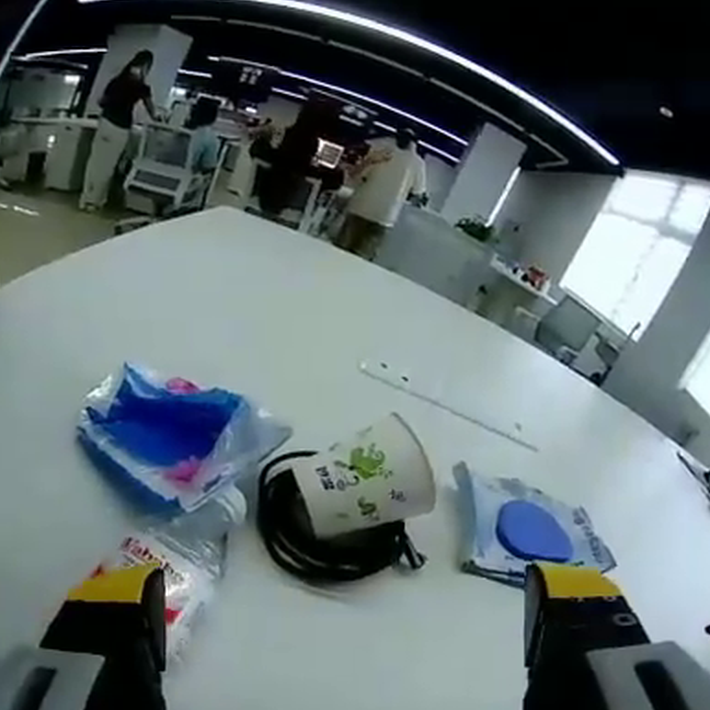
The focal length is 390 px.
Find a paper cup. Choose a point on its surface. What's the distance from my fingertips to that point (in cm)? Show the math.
Where the fingertips would meet: pixel (338, 549), depth ≈ 12.4 cm
Paper cup: pixel (372, 479), depth ≈ 23.1 cm
Ahead = object depth − fingertip depth = 23.1 − 12.4 = 10.7 cm
Right of the fingertips ≈ 1.9 cm
Down from the fingertips ≈ -0.2 cm
Straight-line distance = √(ahead² + right² + down²) = √(10.7² + 1.9² + (-0.2)²) = 10.9 cm
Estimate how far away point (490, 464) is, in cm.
43.2
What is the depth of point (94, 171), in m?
2.407
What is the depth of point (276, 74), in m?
2.425
